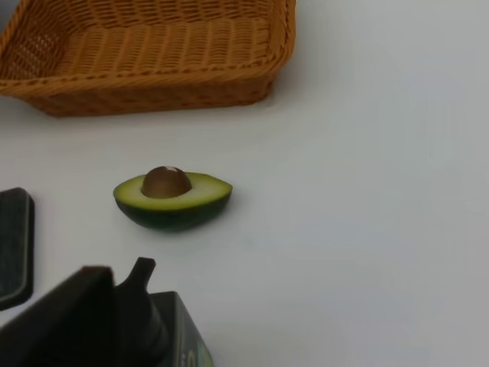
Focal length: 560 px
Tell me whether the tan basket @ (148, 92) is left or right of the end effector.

left

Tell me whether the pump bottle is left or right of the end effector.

left

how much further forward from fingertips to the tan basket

15.7in

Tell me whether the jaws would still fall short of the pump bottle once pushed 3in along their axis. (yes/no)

yes

